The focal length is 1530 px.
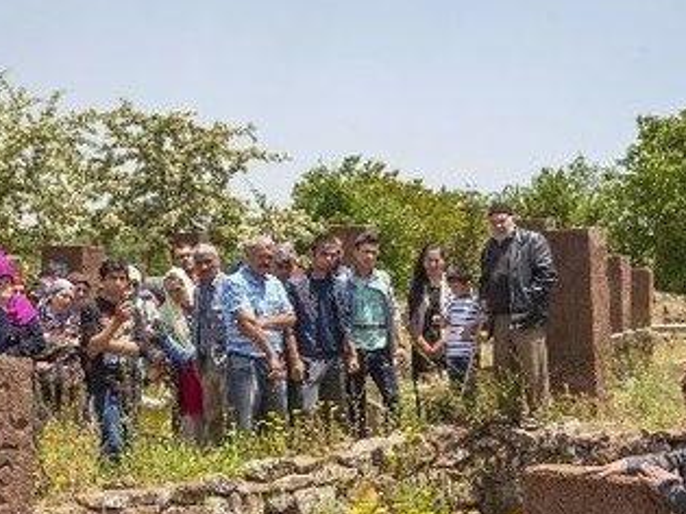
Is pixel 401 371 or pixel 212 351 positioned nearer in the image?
pixel 212 351

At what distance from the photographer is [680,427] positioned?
11.1 m

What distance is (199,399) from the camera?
1173 centimetres

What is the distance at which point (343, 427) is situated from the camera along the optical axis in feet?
39.4

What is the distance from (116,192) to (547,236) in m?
27.4

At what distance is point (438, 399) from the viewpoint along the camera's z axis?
1259 cm

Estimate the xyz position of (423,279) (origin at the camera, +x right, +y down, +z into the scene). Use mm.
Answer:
(735, 209, 13890)

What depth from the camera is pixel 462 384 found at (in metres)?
13.0

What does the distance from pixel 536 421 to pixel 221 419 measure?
251 cm

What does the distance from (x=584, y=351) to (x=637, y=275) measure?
22.5 metres

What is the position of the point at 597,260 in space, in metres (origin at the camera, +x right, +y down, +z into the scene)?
(2.14, 0.03, 12.78)

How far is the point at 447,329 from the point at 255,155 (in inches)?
1073

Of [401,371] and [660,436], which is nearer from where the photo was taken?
[660,436]

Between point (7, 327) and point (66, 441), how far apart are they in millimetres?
824

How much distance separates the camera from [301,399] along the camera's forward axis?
472 inches

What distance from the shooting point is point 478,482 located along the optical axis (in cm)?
1203

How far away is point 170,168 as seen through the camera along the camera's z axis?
39.6 meters

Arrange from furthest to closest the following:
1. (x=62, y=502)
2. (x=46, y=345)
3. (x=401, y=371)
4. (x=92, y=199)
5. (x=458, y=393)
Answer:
(x=92, y=199)
(x=401, y=371)
(x=458, y=393)
(x=46, y=345)
(x=62, y=502)

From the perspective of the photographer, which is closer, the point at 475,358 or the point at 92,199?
the point at 475,358

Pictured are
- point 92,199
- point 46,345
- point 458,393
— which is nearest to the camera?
point 46,345

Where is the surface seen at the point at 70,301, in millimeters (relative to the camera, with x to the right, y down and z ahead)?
(-2014, 332, 11359)

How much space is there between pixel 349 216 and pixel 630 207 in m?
10.3

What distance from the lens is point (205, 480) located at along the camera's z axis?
32.7 ft
